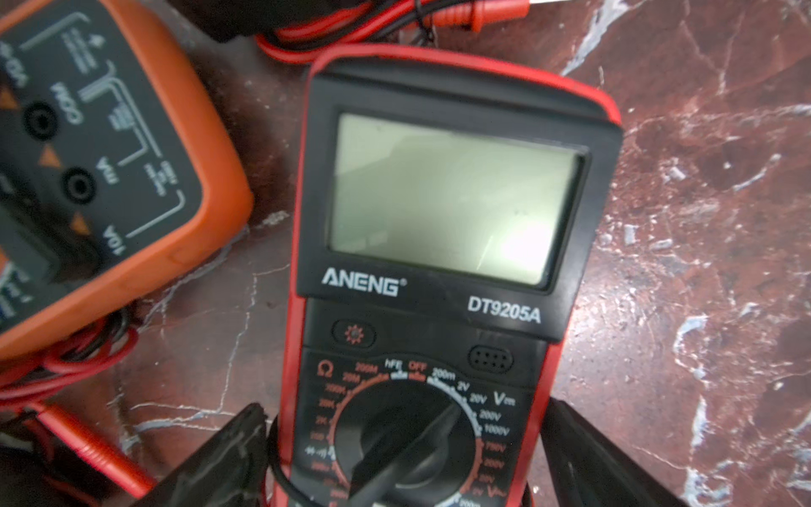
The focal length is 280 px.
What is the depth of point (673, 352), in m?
0.11
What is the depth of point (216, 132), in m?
0.09
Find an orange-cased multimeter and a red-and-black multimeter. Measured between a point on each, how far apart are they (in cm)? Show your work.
Orange-cased multimeter: at (125, 194), depth ≈ 8.1 cm
Red-and-black multimeter: at (460, 154), depth ≈ 7.1 cm
Offset in the image plane ≈ 9.4 cm
Depth offset = 8.1 - 7.1 = 1.0 cm
Distance = √(offset in the image plane² + depth offset²) = √(9.4² + 1.0²) = 9.5 cm
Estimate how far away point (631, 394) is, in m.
0.12
